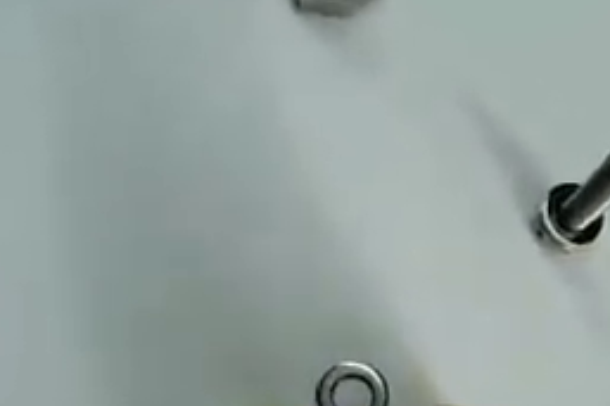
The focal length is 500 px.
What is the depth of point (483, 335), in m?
0.134
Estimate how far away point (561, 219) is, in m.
0.134
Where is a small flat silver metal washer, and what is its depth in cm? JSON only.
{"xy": [352, 400], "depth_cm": 12.8}
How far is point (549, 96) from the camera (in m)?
0.163
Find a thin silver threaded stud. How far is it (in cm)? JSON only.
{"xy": [604, 186], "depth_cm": 11.2}
